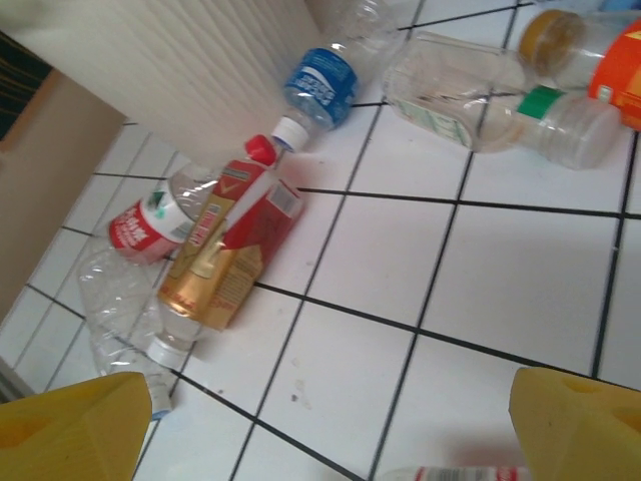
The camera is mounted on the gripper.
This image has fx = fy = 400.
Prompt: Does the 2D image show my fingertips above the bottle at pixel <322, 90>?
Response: No.

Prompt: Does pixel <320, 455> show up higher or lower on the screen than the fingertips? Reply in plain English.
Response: Pixel <320, 455> is lower in the photo.

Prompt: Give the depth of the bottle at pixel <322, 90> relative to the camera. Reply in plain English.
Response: In this image, the depth of the bottle at pixel <322, 90> is roughly 0.351 m.

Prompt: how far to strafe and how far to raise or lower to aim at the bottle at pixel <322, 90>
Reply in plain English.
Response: Along its own axes, the gripper should go toward the bottle at pixel <322, 90> by 0.002 m to the left and 0.038 m up.

